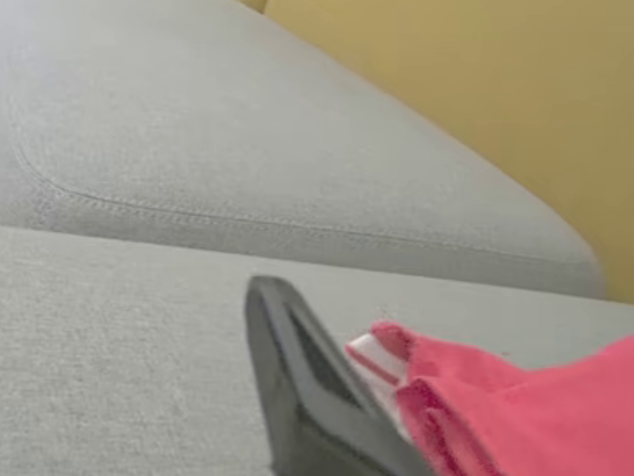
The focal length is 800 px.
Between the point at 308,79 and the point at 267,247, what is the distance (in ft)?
1.30

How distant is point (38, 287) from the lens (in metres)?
0.34

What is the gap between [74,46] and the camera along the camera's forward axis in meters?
0.81

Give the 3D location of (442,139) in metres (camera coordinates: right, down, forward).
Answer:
(0.126, -0.105, 0.921)

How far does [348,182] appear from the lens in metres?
0.70

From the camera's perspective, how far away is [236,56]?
0.95 m

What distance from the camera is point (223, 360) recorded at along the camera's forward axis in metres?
0.33

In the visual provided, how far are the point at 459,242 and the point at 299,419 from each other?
62.7 cm

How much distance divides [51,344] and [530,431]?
0.564 ft

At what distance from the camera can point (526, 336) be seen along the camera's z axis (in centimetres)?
45.8

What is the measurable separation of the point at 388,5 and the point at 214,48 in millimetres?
388

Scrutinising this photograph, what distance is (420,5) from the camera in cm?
119.6

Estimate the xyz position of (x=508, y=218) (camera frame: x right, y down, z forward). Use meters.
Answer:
(0.160, -0.017, 0.768)

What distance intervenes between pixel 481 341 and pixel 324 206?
25.2 cm

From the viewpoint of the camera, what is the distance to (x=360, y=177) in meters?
0.71

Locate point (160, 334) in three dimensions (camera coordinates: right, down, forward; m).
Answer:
(-0.064, 0.040, 0.328)

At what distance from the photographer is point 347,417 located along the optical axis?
8.7 centimetres
